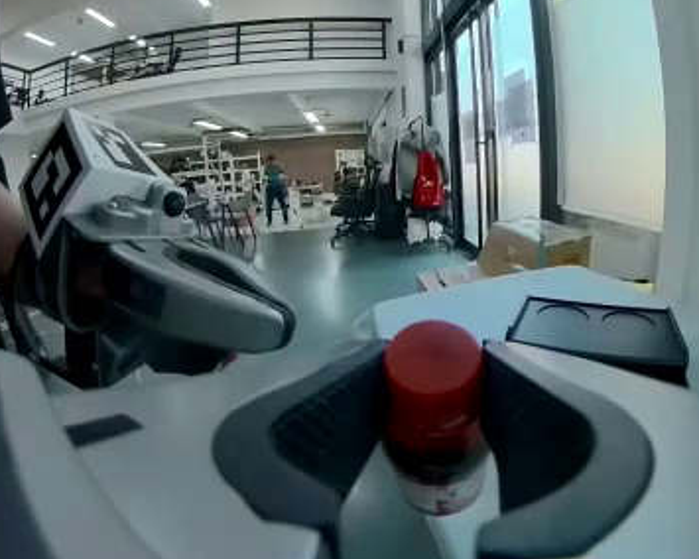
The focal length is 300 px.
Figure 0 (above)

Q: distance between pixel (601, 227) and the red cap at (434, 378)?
1934 mm

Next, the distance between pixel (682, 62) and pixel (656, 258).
1148 mm

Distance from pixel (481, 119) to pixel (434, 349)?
2660 mm

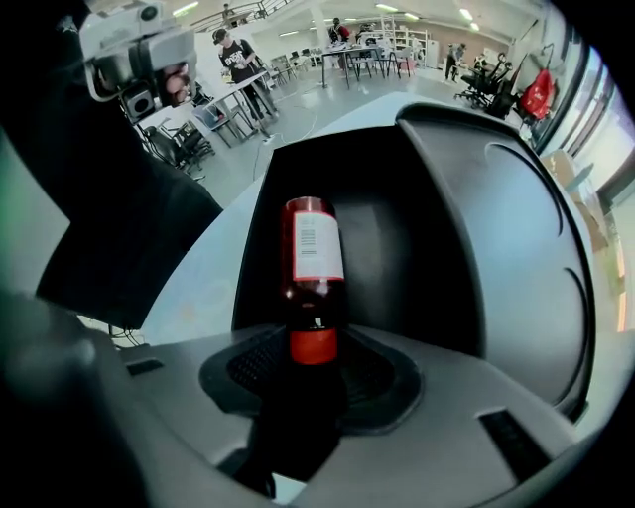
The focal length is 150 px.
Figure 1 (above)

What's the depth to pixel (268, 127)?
1684 mm

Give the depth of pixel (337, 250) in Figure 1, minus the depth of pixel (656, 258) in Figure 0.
-918 mm

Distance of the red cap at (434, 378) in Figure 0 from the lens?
95 mm

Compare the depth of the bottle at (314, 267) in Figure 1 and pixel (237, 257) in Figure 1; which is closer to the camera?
the bottle at (314, 267) in Figure 1

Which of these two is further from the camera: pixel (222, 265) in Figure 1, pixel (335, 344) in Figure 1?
pixel (222, 265) in Figure 1

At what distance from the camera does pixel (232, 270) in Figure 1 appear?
158 mm

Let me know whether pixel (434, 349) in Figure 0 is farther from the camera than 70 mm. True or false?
true

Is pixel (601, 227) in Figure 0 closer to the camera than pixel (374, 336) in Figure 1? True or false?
false

